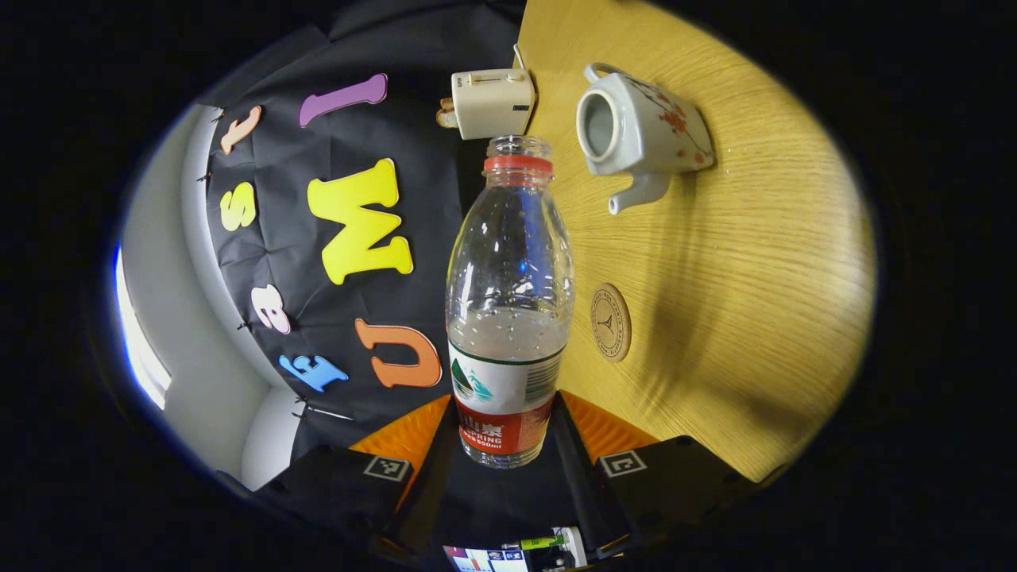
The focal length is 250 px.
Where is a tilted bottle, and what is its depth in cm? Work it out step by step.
Location: (508, 302)
Edge pixels: (446, 302), (573, 302)
Size in the image = 573 - 446 = 127 px
Actual size ≈ 5.3 cm
Distance from the camera = focal length * actual size / size in the image = 250 * 5.3 / 127 = 10.4 cm
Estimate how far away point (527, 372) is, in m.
0.100
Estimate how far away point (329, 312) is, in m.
0.683
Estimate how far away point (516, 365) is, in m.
0.098
